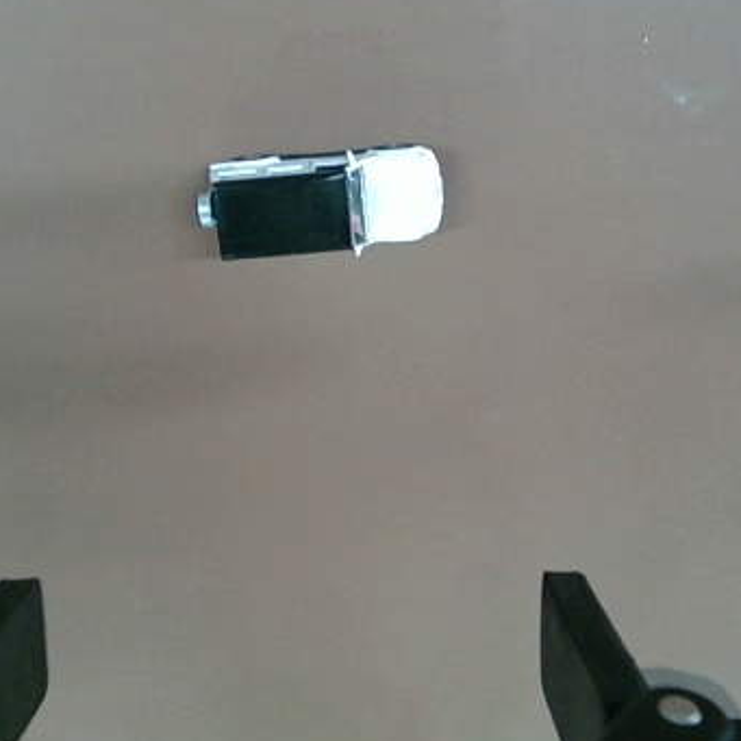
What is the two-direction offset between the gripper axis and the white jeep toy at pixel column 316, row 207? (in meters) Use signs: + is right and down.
-0.008, -0.074
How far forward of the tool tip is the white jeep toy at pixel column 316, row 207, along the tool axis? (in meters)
0.290
